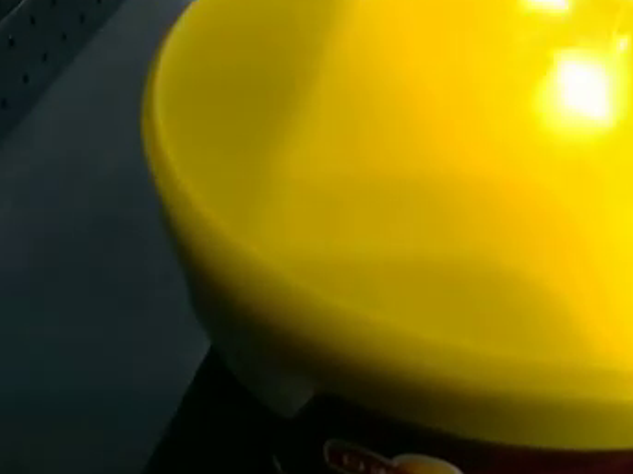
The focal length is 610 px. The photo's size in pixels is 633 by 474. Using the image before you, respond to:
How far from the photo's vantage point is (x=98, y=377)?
0.267m

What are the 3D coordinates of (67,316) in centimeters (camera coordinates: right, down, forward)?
(-11.2, 3.7, 29.0)

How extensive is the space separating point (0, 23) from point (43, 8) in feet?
0.131

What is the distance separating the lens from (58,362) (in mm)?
273

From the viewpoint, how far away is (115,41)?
17.80 inches

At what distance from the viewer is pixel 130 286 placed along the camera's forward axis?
29.9 centimetres

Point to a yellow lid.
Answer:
(534, 154)

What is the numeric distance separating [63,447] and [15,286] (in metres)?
0.091

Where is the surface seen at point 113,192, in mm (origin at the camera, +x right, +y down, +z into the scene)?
(-108, -23, 343)

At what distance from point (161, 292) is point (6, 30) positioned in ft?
0.680

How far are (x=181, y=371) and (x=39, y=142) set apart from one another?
0.188 metres

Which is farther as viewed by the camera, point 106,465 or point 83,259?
point 83,259

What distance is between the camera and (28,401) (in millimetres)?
262

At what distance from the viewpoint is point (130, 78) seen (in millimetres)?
419

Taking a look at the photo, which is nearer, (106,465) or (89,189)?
(106,465)

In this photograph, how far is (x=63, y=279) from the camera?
0.998 ft

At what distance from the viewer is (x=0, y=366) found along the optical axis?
0.273 metres

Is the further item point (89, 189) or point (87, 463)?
point (89, 189)
